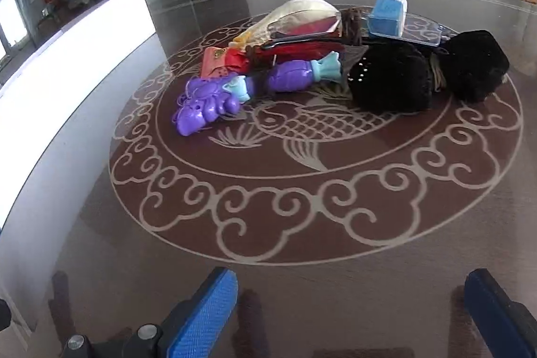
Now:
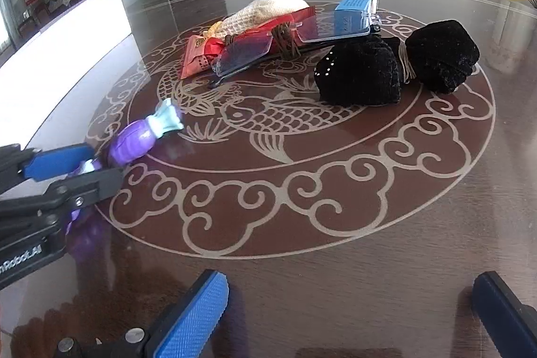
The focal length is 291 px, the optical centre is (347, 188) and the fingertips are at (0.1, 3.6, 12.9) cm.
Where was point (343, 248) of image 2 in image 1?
[377, 257]
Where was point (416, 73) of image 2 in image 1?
[447, 82]
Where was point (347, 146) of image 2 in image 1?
[380, 155]
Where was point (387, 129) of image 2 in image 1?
[419, 138]
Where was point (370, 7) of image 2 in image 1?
[402, 14]
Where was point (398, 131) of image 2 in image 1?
[430, 141]
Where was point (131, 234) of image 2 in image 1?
[164, 237]
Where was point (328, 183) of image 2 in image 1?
[362, 192]
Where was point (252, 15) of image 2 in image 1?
[286, 22]
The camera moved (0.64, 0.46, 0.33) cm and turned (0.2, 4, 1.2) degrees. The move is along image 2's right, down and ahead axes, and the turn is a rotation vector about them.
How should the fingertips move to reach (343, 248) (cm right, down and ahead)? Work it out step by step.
Match in image 1: (377, 257)
Lens distortion: small
With the camera's turn undone = (377, 257) rotated by (-0.2, -4, -1.2) degrees = (358, 257)
Disparity in x = 358 − 343 = 15 px
Pixels from centre = 358 − 347 = 11 px
Depth = (focal length × move right − pixels from centre × move ahead) ÷ disparity = (291 × 0.64 − 11 × 0.33) ÷ 15 = (186.24 − 3.63) ÷ 15 = 182.61 ÷ 15 = 12.2 cm
Right of the camera = (x − centre x) × depth ÷ focal length = (343 − 347) × 12.2 ÷ 291 = -0.2 cm
Down from the camera = (y − centre y) × depth ÷ focal length = (248 − 188) × 12.2 ÷ 291 = 2.5 cm
Offset = (right, down, depth) − fingertips = (-0.2, 2.5, 12.2) − (0.1, 3.6, 12.9) = (-0.3, -1.1, -0.7) cm
Would closing now pinch that exact spot? maybe
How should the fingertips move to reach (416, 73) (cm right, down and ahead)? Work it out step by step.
Match in image 1: (447, 82)
Lens distortion: too large to triangulate
Depth by eye ≈ 17.2 cm
Right of the camera ≈ 4.4 cm
Down from the camera ≈ -7.3 cm
Offset = (right, down, depth) − fingertips = (4.4, -7.3, 17.2) − (0.1, 3.6, 12.9) = (4.3, -10.9, 4.3) cm
Would closing now pinch that exact spot? no
